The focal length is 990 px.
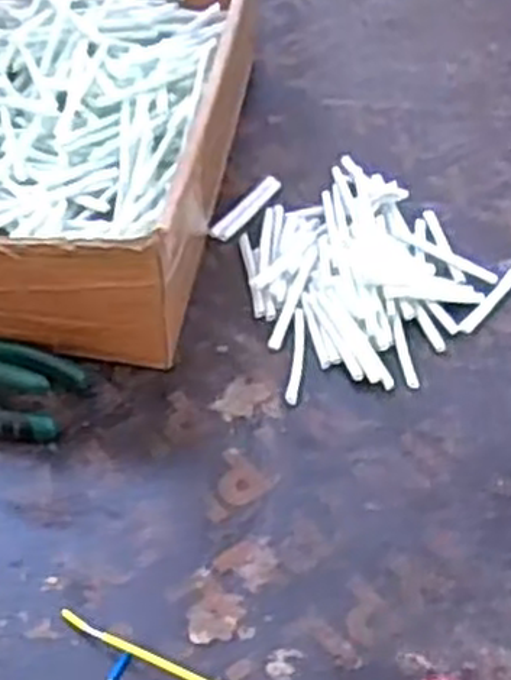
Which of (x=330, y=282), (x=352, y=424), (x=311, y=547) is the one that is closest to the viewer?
(x=311, y=547)

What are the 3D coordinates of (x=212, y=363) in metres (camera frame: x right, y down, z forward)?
(-0.023, 0.013, 0.527)

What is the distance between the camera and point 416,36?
29.48 inches

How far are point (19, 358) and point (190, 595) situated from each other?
161mm

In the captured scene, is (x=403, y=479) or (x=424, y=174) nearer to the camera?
(x=403, y=479)

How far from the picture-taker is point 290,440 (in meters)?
0.491

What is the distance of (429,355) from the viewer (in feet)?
1.735

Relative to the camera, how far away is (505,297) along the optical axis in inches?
22.01

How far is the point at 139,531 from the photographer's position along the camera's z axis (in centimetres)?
45.5

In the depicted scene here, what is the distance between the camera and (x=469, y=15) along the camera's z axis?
2.524 feet

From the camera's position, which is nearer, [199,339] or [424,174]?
[199,339]

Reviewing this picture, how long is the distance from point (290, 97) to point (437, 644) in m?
0.404

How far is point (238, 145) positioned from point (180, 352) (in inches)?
7.25

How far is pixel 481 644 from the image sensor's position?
1.381 feet

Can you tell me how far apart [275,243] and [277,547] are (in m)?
0.200

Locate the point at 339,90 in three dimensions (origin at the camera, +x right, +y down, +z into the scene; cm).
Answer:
(5.7, -17.0, 69.8)

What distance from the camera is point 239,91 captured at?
68.3 cm

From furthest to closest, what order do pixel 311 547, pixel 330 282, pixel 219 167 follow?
pixel 219 167 > pixel 330 282 > pixel 311 547

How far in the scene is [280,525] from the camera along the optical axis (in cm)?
45.7

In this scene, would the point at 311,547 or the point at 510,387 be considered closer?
the point at 311,547

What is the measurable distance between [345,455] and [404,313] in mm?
98

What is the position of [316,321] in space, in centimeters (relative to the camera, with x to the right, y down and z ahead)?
(3.3, -0.9, 54.0)

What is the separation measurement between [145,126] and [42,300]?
15.7 centimetres
